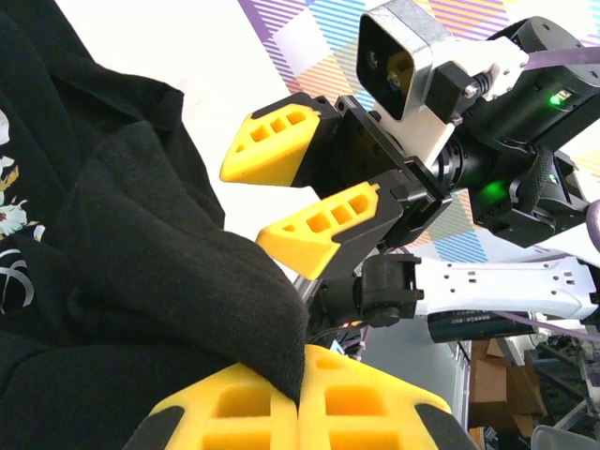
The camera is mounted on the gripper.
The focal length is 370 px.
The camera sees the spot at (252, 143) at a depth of 20.3 centimetres.
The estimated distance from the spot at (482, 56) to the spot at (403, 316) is 36.9 centimetres.
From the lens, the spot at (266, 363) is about 8.0 centimetres away.
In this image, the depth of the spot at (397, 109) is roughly 18.3 centimetres.
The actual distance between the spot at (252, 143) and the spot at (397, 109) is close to 7.8 centimetres.
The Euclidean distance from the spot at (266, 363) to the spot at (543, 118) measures 22.1 centimetres.
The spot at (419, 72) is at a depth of 16.0 centimetres.
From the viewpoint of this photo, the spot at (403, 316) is 47.2 centimetres away.
